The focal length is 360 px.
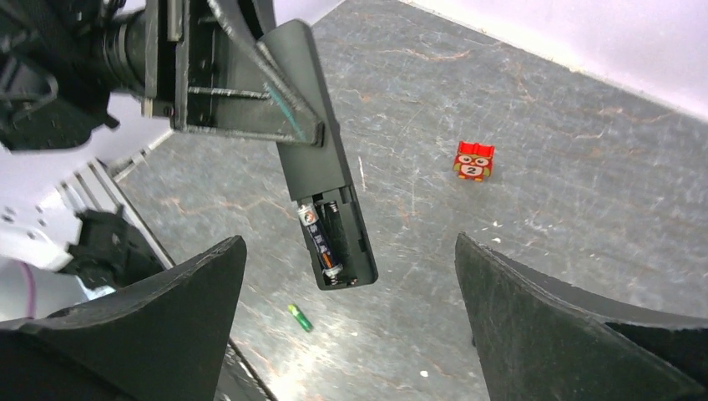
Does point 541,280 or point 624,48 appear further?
point 624,48

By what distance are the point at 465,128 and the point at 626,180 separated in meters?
0.242

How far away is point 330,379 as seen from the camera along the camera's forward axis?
45.1cm

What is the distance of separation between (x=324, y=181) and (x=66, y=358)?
0.147 meters

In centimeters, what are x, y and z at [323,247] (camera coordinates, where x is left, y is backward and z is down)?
(1.6, -19.9, 2.6)

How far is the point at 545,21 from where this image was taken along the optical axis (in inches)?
25.13

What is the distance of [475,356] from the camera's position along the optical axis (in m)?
0.436

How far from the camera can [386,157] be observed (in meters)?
0.603

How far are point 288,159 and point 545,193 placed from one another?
1.477 feet

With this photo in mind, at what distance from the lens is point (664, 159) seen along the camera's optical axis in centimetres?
51.8

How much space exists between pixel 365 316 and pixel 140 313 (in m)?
0.430

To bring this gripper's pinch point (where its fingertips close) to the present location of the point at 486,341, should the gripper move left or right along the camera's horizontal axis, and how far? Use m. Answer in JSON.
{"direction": "right", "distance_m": 0.044}

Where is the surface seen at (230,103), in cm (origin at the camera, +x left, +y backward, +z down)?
(7.0, -20.8, -5.7)

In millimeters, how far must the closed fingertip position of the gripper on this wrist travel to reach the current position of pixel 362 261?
50

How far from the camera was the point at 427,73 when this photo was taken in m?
0.684

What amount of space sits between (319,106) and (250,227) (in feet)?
1.397

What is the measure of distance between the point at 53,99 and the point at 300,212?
7.88 inches

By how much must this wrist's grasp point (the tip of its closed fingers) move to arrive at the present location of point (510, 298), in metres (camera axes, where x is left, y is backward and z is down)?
(-0.044, 0.052, 0.009)

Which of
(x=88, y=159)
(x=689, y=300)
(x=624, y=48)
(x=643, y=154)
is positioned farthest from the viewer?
(x=88, y=159)

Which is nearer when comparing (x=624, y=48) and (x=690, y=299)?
(x=690, y=299)

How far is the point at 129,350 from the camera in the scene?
7.3cm

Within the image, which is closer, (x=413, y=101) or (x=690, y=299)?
(x=690, y=299)

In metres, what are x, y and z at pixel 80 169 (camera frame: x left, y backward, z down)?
(0.545, -0.717, -0.064)

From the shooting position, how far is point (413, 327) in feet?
1.522

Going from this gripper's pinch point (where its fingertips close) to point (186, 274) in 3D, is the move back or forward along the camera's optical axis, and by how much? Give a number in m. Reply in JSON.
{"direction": "back", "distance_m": 0.049}

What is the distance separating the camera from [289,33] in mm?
195

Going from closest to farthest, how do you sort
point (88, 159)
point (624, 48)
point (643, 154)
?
1. point (643, 154)
2. point (624, 48)
3. point (88, 159)
